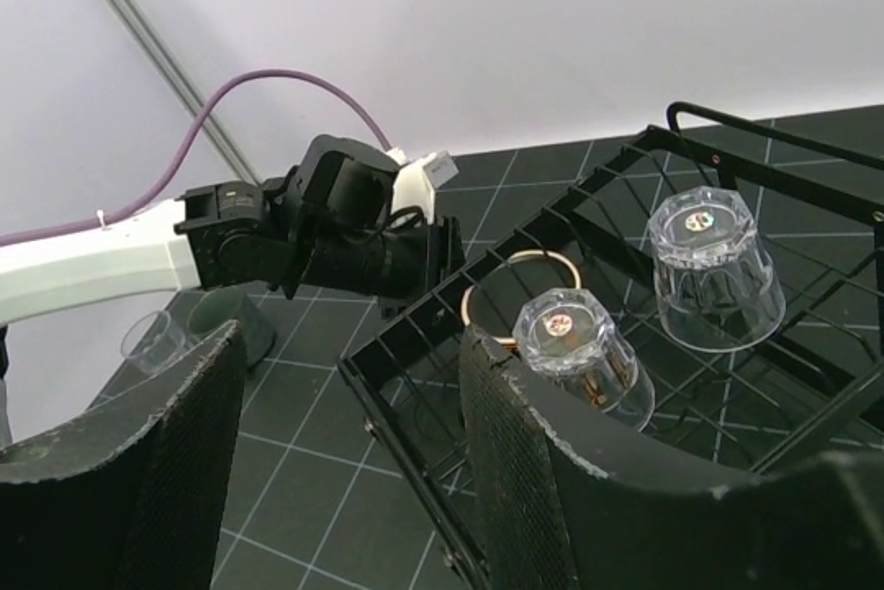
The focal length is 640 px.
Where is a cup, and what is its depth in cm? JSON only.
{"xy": [722, 302], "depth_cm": 32.8}
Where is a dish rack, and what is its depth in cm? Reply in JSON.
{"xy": [762, 408], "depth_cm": 50.4}
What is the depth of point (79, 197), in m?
1.03
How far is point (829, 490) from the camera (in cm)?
3.8
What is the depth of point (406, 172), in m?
0.57
